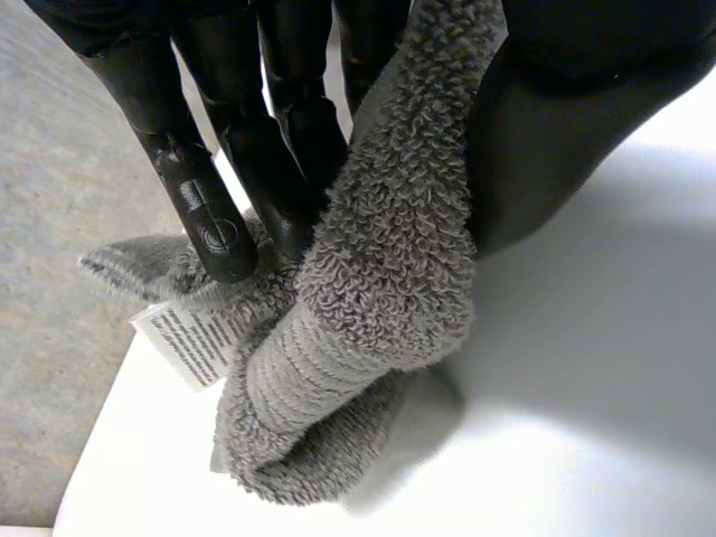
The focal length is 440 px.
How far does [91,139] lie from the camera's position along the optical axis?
0.588 metres

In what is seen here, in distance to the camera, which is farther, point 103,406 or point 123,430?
point 103,406

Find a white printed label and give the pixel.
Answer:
(191, 341)

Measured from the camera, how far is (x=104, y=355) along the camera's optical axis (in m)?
0.618

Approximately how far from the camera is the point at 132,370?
1.887 feet

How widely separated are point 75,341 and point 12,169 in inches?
9.25

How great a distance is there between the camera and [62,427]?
23.49 inches

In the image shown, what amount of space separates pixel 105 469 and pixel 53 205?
34.1 cm

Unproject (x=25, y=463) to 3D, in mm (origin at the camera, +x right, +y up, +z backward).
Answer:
(-443, -254, -578)

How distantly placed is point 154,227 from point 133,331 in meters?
0.155

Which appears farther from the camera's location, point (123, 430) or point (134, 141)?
point (134, 141)

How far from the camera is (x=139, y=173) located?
62.3 centimetres

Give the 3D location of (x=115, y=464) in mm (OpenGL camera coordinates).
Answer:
(-268, -212, -479)

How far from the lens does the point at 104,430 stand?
22.20 inches

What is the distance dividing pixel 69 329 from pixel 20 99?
0.300 metres

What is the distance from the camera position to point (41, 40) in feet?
1.809

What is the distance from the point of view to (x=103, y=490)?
0.475 metres
